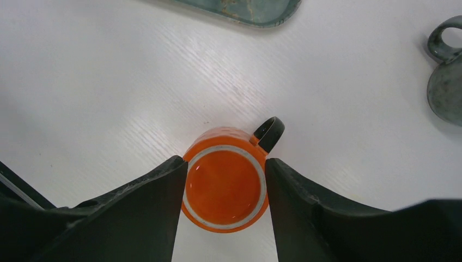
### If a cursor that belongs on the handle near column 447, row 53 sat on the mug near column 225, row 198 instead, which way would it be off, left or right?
left

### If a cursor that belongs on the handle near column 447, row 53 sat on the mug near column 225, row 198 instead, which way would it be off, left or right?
left

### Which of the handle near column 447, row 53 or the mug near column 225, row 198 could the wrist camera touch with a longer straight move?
the handle

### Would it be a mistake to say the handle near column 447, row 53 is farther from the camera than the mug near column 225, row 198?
no

